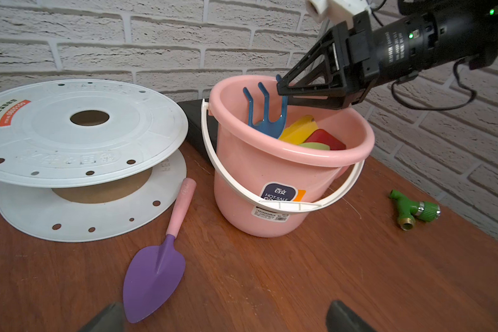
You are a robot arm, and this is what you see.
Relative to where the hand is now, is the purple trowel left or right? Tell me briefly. From what I can see, left.
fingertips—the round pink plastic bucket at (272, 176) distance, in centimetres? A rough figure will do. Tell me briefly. It's 17 cm.
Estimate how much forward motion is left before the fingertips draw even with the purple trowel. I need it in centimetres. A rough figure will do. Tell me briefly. 14 cm or so.
